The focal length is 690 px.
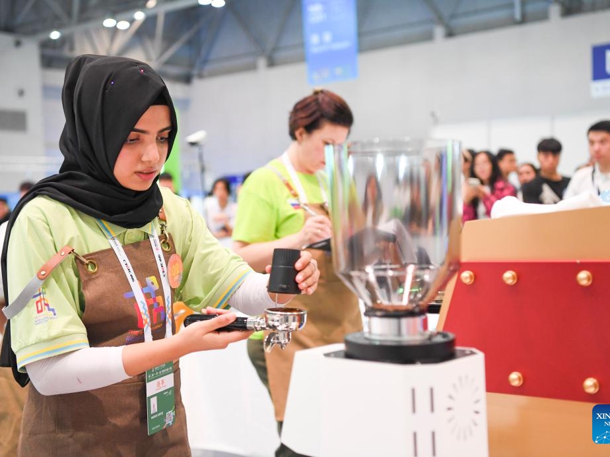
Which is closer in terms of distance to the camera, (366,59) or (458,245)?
(458,245)

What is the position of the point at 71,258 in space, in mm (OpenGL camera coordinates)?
(-432, -56, -1277)

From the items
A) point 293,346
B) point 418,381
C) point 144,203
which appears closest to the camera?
point 418,381

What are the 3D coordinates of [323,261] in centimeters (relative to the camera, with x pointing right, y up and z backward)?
(6, -10, -211)

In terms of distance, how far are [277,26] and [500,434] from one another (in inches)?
609

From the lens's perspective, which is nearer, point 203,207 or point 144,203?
point 144,203

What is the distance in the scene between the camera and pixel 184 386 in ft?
10.0

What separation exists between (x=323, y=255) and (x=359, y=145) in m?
1.22

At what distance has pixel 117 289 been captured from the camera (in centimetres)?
131

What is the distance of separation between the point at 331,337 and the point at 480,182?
3567 millimetres

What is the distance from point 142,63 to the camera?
134cm

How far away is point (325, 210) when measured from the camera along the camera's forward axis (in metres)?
2.23

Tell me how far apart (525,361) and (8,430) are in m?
2.20

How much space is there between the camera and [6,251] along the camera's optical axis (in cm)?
128

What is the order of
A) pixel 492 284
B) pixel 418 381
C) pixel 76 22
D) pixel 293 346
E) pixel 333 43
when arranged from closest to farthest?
pixel 418 381 → pixel 492 284 → pixel 293 346 → pixel 333 43 → pixel 76 22

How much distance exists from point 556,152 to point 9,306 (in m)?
4.82

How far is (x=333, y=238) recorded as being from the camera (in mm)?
915

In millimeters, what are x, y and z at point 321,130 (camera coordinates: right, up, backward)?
(52, 311, -2197)

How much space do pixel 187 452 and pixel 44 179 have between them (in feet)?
2.12

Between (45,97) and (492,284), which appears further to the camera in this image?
(45,97)

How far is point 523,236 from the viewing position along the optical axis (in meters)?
1.13

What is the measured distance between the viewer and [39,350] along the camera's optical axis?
1.17 m

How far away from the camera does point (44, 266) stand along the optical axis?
47.6 inches
